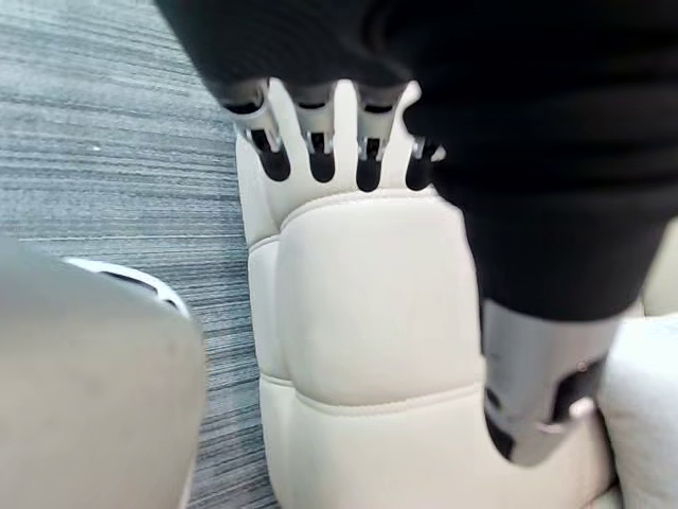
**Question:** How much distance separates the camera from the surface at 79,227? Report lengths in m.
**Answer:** ~0.469 m

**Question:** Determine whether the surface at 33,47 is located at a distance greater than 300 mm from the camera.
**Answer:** yes

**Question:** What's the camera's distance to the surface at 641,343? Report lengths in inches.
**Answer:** ~13.6 in

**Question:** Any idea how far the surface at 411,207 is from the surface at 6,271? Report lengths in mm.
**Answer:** ~266 mm

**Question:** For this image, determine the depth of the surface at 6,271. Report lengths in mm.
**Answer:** ~156 mm

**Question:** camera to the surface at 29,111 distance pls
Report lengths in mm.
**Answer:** ~455 mm

